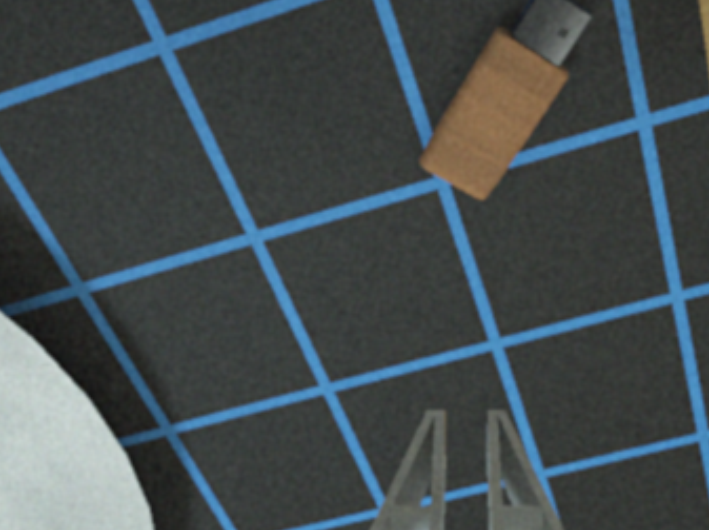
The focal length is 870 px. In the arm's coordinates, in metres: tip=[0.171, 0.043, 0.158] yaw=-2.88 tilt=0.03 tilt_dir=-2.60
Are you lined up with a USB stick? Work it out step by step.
USB stick: at (505, 93)
Going straight down, the gripper lands at: (456, 233)
Offset right in the picture ≈ 0.011 m
Offset up in the picture ≈ 0.035 m
Picture right, in the arm's axes = (cos(yaw), sin(yaw)) = (cos(-2.88), sin(-2.88)) = (-0.966, -0.259)
Picture up, in the arm's axes = (-sin(yaw), cos(yaw)) = (0.259, -0.966)
Move = offset right × picture right + offset up × picture up = 0.011 × (-0.966, -0.259) + 0.035 × (0.259, -0.966) = (-0.002, -0.037) m
New position = tip + move = (0.171, 0.043) + (-0.002, -0.037) = (0.169, 0.006) m
Distance to move = √((-0.002)² + (-0.037)²) = 0.037 m
Lined up (within 0.02 m)? 0.037 ≥ 0.02, so no
